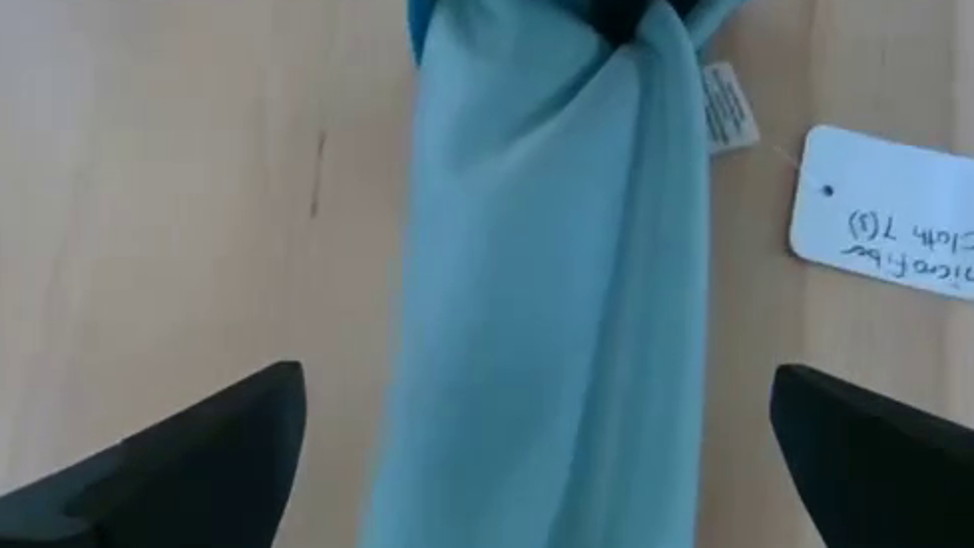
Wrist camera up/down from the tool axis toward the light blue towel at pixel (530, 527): Down
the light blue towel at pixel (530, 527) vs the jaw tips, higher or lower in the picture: Lower
